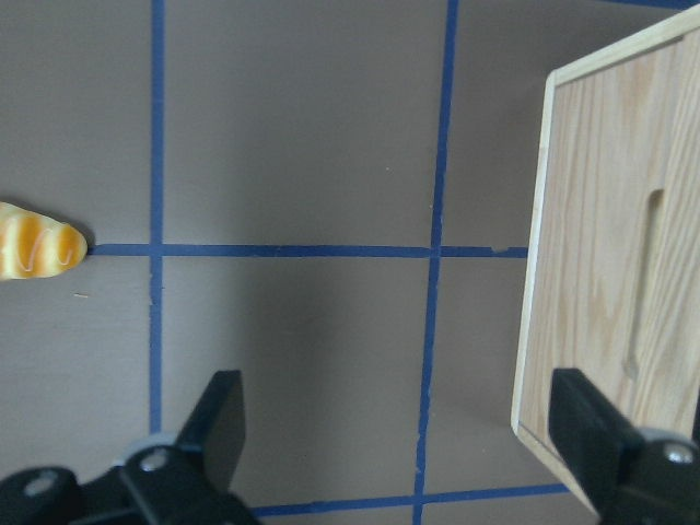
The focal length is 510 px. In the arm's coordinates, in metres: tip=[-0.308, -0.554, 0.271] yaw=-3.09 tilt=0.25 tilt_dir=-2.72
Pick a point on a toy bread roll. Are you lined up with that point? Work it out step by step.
Toy bread roll: at (39, 246)
Going straight down, the gripper lands at: (307, 274)
Error right in the picture ≈ -0.182 m
Error up in the picture ≈ 0.029 m
Picture right, in the arm's axes = (cos(yaw), sin(yaw)) = (cos(-3.09), sin(-3.09)) = (-0.999, -0.052)
Picture up, in the arm's axes = (-sin(yaw), cos(yaw)) = (0.052, -0.999)
Move = error right × picture right + error up × picture up = -0.182 × (-0.999, -0.052) + 0.029 × (0.052, -0.999) = (0.183, -0.020) m
New position = tip + move = (-0.308, -0.554) + (0.183, -0.020) = (-0.125, -0.574) m
Distance to move = √(0.183² + (-0.020)²) = 0.184 m
Lined up (within 0.02 m)? 0.184 ≥ 0.02, so no
